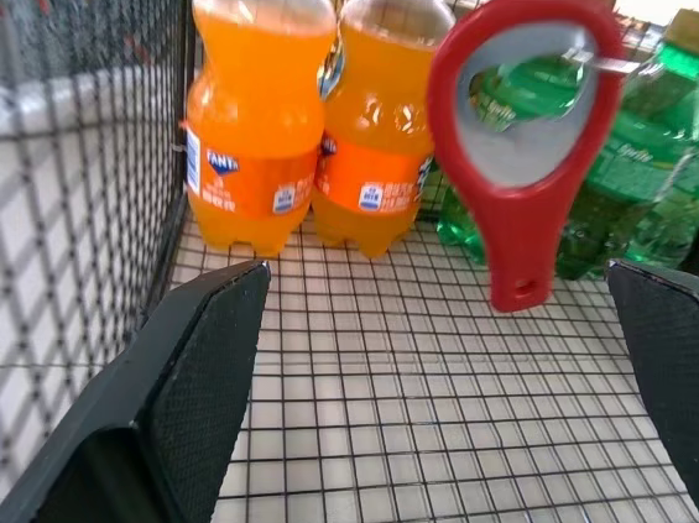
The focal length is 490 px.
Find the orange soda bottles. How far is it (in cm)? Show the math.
Position in the image: (308, 104)
Edges: (188, 100), (321, 107)
Span in the image = √((321 - 188)² + (107 - 100)²) = 133 px
True span ≈ 6.0 cm
Depth = focal length × true span / span in the image = 490 × 6.0 / 133 = 22.1 cm
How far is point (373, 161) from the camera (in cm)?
24.7
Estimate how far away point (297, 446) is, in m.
0.183
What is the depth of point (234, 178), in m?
0.229
